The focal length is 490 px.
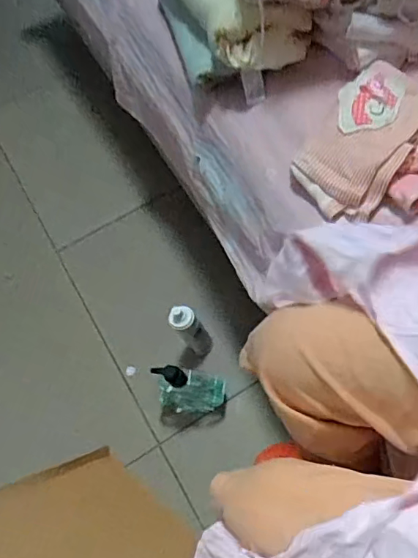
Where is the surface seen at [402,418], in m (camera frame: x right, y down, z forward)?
(0.167, 0.122, 0.386)

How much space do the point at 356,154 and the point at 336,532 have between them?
1.271 ft

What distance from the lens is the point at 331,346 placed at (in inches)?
16.14

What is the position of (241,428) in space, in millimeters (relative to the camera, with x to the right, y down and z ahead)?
(69, 283, 901)

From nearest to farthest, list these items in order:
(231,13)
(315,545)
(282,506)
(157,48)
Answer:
(315,545), (282,506), (231,13), (157,48)

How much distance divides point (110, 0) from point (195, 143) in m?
0.330

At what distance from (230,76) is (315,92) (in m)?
0.120

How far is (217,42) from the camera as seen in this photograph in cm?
62.5

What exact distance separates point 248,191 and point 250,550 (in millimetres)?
424

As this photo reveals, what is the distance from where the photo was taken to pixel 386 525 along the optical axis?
323 mm

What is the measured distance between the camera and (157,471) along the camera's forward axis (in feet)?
2.889

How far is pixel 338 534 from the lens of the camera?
1.108ft

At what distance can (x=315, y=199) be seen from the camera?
0.564 m

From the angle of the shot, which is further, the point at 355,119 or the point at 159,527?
the point at 355,119

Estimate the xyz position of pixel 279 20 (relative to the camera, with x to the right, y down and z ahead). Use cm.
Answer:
(9.3, -30.2, 61.2)

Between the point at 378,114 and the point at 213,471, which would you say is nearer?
the point at 378,114

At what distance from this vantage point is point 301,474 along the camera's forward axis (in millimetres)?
412

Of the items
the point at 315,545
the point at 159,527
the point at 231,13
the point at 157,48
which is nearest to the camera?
the point at 315,545

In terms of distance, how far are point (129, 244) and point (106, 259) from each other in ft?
0.222

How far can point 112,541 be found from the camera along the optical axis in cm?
42.6

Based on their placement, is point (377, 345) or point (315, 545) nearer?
point (315, 545)

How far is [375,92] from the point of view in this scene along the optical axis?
0.551 meters

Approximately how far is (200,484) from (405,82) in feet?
2.303
